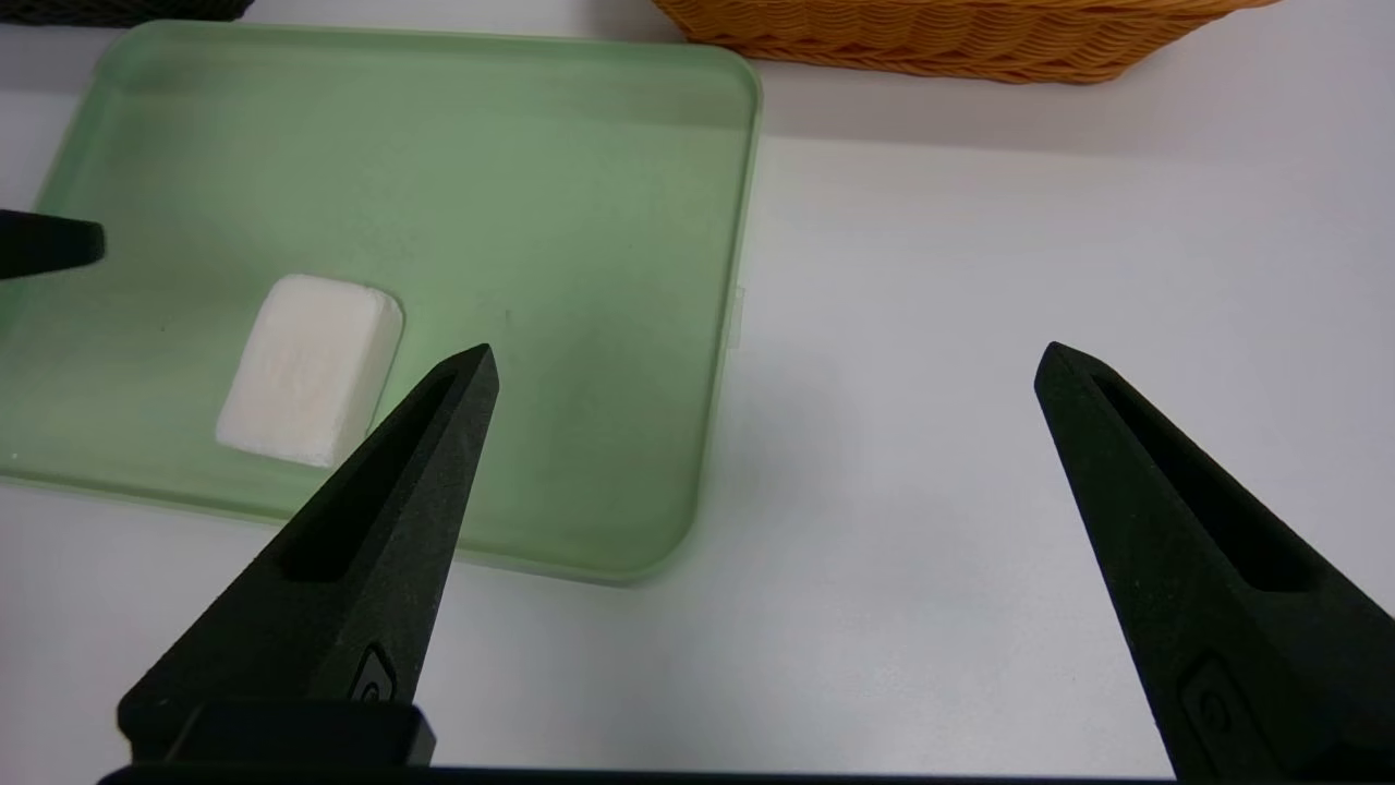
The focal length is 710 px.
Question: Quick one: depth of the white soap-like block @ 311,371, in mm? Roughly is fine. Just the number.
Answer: 313

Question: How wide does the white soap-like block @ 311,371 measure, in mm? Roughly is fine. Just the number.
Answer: 63

